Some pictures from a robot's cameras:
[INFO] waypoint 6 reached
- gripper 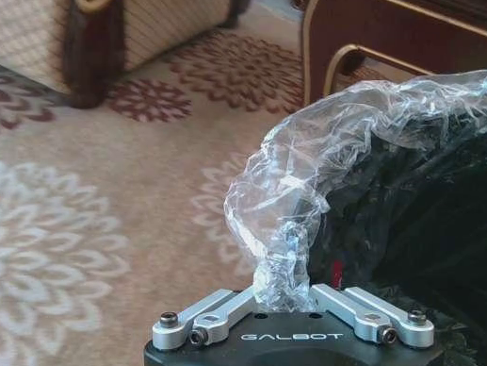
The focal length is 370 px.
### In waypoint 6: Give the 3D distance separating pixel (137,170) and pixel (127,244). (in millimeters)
~194 mm

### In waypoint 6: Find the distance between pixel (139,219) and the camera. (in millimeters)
~686 mm

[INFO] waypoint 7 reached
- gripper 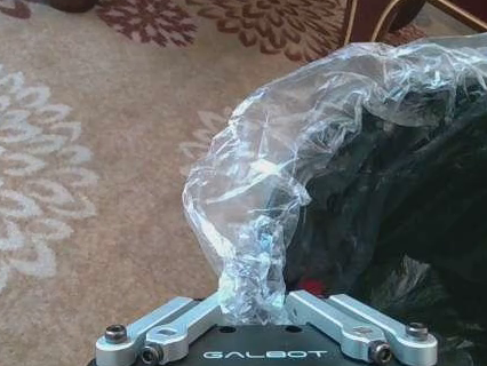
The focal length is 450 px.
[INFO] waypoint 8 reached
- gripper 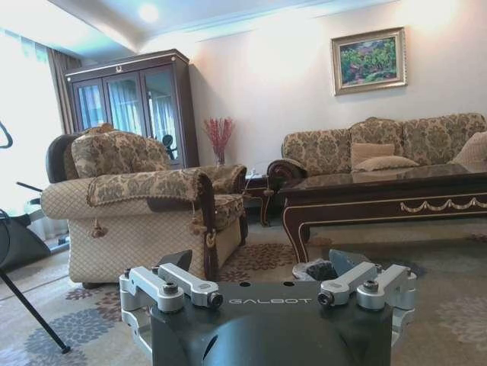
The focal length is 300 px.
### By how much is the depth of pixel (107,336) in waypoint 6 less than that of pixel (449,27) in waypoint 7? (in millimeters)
1122 mm

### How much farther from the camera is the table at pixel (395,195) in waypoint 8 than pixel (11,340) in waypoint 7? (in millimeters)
1083 mm

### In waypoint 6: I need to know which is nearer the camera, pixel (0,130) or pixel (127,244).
Pixel (127,244)

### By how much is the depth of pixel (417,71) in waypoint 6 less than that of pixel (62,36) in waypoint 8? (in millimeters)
2781 mm

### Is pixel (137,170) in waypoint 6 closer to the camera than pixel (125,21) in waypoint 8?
Yes

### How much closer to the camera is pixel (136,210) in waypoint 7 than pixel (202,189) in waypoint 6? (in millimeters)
169 mm

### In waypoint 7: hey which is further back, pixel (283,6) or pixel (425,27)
Pixel (425,27)

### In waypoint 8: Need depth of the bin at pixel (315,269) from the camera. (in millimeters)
~1146 mm

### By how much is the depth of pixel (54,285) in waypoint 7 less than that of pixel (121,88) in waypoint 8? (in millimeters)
3222 mm

